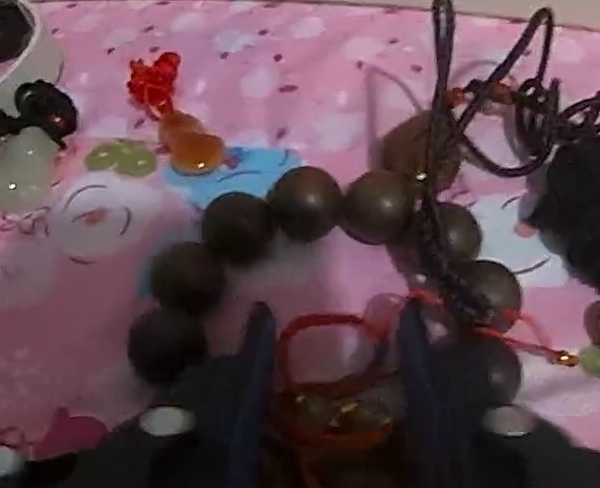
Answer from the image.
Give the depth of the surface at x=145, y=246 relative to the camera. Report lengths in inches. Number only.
6.1
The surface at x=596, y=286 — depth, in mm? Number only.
132
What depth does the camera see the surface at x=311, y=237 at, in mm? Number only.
149
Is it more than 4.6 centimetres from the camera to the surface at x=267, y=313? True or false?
true
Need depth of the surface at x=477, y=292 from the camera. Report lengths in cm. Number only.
12.0
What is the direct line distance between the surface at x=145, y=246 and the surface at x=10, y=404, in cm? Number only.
5.8
